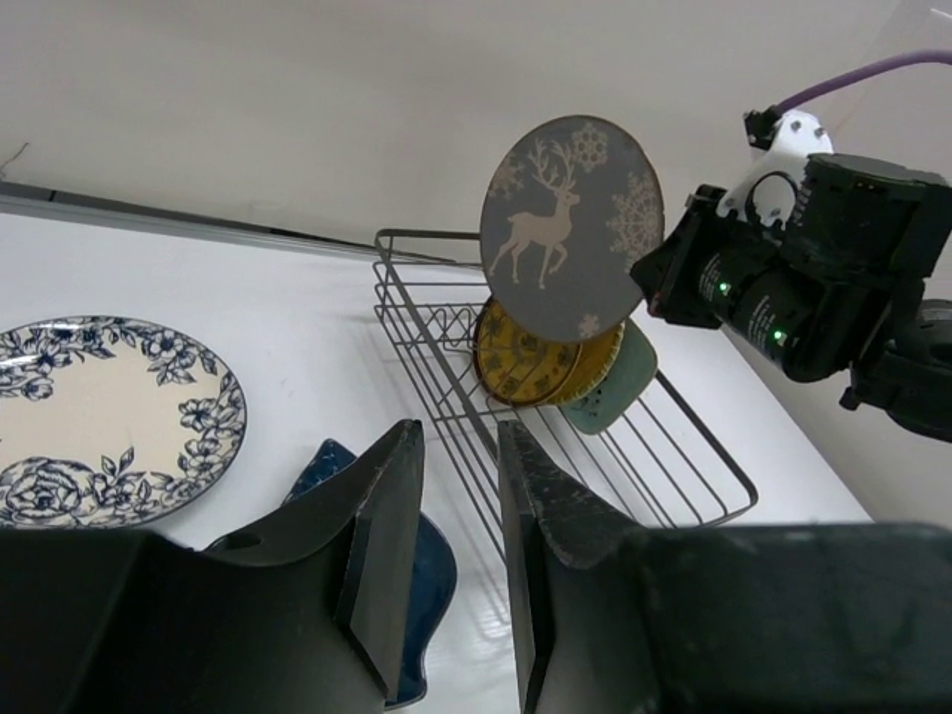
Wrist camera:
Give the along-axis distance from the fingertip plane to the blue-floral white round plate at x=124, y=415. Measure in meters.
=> Estimated 0.183 m.
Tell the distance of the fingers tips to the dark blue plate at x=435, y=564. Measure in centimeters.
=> The dark blue plate at x=435, y=564 is 33.5 cm away.
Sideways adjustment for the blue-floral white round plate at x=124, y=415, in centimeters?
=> About 28.3 cm left.
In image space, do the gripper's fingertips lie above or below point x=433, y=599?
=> In the picture, the gripper's fingertips are above point x=433, y=599.
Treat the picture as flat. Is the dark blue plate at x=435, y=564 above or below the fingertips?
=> The dark blue plate at x=435, y=564 appears below the fingertips in the picture.
